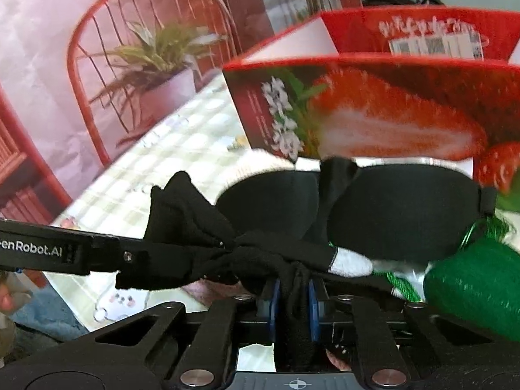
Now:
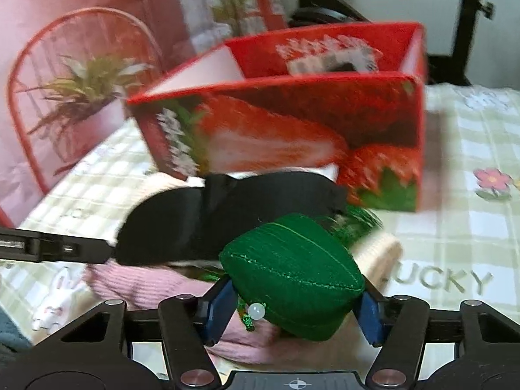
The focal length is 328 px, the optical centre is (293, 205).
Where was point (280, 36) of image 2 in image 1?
[384, 12]
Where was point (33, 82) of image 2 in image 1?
[96, 48]
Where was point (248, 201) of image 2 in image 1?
[382, 193]
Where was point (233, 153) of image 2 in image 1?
[353, 135]
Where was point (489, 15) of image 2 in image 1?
out of view
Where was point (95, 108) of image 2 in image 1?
[164, 77]
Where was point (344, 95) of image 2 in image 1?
[496, 86]
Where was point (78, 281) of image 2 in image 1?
hidden
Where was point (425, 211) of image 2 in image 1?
out of view
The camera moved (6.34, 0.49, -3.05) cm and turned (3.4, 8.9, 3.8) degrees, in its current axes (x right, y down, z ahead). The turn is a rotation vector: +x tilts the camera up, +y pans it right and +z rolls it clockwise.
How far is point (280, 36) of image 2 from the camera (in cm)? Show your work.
Same point in image 1: (384, 12)
Lens distortion: too large to triangulate
Estimated depth ≈ 43.5 cm
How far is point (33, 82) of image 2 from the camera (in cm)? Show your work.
Same point in image 1: (96, 48)
Lens distortion: too large to triangulate
Estimated depth ≈ 49.5 cm
